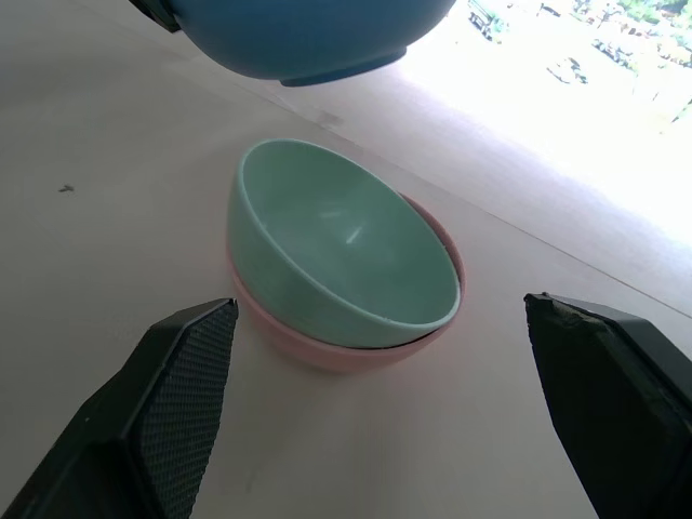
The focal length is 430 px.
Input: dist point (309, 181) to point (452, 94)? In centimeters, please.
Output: Close to 37.4 centimetres.
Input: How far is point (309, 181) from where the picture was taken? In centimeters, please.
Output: Depth: 25.4 centimetres.
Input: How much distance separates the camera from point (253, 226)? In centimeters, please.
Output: It's 17.0 centimetres away.
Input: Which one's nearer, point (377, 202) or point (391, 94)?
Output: The nearer one is point (377, 202).
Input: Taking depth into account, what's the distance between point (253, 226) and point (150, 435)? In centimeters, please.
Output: About 11.7 centimetres, straight-line.
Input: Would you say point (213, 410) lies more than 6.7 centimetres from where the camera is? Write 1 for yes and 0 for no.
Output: 1
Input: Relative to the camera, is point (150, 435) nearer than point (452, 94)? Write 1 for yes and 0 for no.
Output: 1
